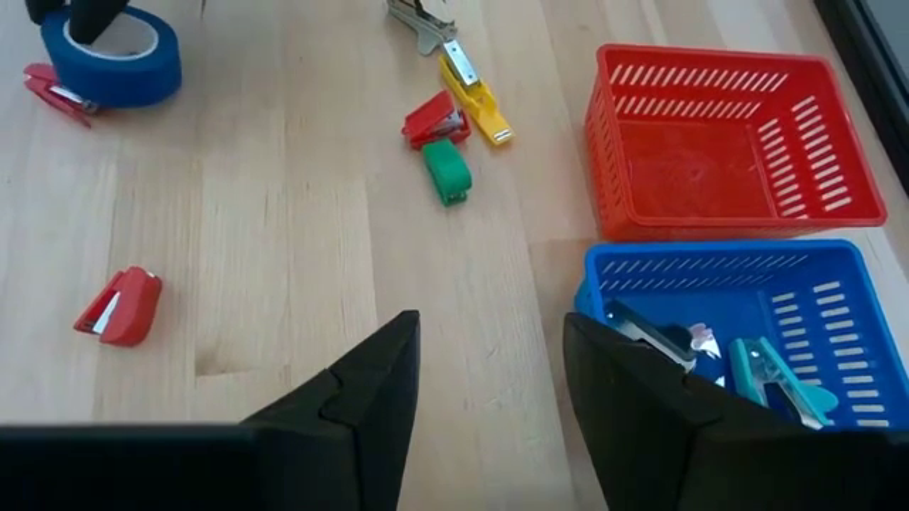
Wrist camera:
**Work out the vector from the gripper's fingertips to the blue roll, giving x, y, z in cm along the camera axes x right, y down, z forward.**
[-18.7, -11.5, 14.2]

